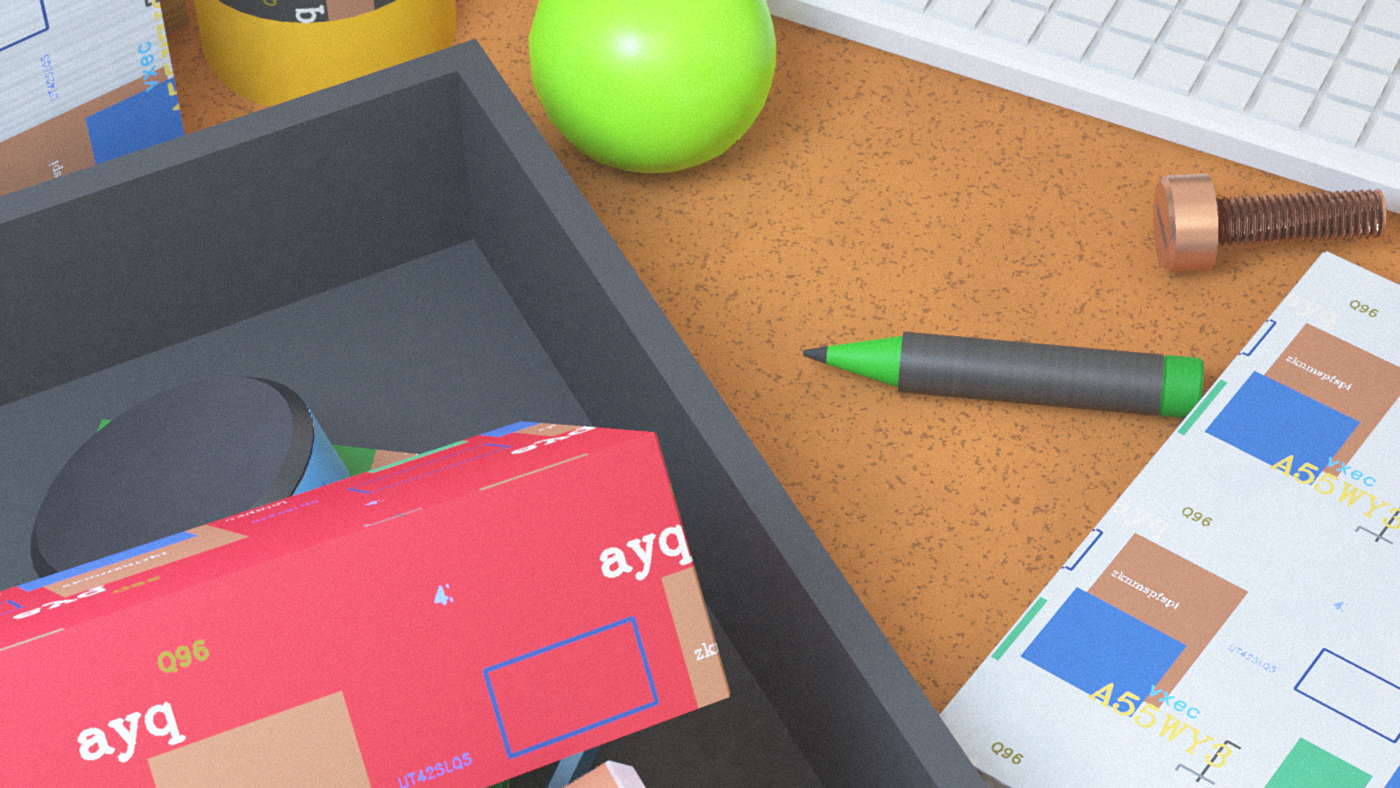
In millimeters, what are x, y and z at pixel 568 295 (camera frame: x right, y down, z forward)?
(-39, -29, 875)

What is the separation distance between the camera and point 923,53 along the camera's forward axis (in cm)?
100.8

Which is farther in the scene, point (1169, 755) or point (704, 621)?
point (1169, 755)

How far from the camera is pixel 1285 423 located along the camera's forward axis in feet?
2.88

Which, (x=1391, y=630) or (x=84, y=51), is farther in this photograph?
(x=84, y=51)

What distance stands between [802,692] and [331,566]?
0.18 meters

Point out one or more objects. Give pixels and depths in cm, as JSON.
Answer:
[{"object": "bolt", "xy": [1253, 219], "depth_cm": 93.4}]

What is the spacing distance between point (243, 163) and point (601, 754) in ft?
0.69

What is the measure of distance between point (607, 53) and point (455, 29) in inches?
4.58

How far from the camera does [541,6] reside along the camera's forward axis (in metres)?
0.95

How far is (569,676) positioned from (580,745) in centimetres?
1.6

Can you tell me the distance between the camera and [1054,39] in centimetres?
99.5

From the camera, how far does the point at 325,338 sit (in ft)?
3.04

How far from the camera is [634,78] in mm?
926

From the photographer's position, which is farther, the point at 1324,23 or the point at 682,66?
the point at 1324,23

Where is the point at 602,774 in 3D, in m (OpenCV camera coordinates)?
(-0.022, 0.085, 0.668)

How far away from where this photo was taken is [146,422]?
825mm

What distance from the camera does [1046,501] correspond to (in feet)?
2.90
